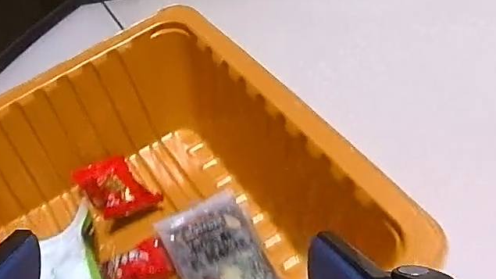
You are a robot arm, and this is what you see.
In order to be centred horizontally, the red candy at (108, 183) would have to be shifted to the right.
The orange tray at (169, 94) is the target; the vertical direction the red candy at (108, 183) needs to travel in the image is up.
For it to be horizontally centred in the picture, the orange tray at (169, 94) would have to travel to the right.
